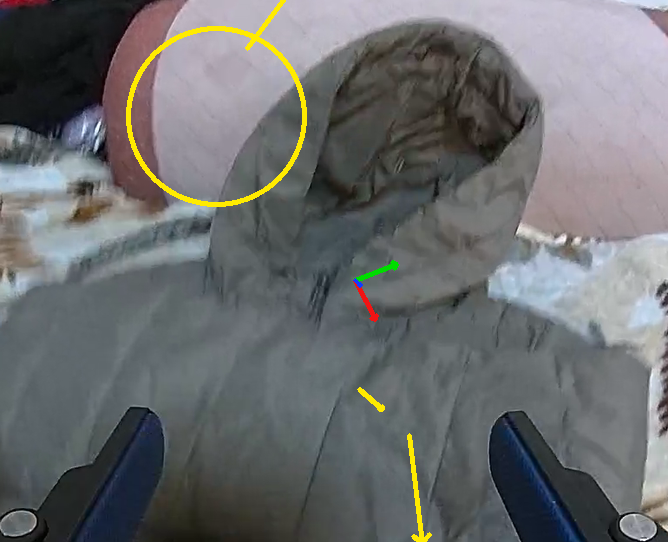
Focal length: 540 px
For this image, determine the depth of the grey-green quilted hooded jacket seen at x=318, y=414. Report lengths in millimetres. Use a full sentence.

The z-distance from the camera to the grey-green quilted hooded jacket seen at x=318, y=414 is 324 millimeters.

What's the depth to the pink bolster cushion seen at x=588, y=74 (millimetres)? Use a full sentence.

From the lens, the pink bolster cushion seen at x=588, y=74 is about 508 millimeters away.

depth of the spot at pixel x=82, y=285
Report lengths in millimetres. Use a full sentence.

The camera is separated from the spot at pixel x=82, y=285 by 393 millimeters.

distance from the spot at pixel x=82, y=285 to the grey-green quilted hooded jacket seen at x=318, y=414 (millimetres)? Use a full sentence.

The distance of the spot at pixel x=82, y=285 from the grey-green quilted hooded jacket seen at x=318, y=414 is about 217 millimeters.

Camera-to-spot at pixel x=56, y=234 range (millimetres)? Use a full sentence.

Seen from the camera, the spot at pixel x=56, y=234 lies at a depth of 556 millimeters.

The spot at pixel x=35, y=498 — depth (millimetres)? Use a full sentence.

The camera sees the spot at pixel x=35, y=498 at a depth of 293 millimeters.

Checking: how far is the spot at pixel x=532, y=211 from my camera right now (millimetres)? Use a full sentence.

The distance from the camera to the spot at pixel x=532, y=211 is 562 millimeters.

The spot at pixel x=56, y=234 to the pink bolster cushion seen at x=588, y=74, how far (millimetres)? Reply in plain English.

Straight-line distance, the spot at pixel x=56, y=234 to the pink bolster cushion seen at x=588, y=74: 625 millimeters.

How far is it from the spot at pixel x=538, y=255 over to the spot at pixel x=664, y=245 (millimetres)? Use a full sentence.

The spot at pixel x=664, y=245 lies at a distance from the spot at pixel x=538, y=255 of about 160 millimeters.

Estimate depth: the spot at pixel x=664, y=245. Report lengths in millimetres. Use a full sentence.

The z-distance from the camera to the spot at pixel x=664, y=245 is 527 millimeters.

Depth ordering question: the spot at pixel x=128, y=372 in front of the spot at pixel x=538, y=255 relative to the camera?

yes

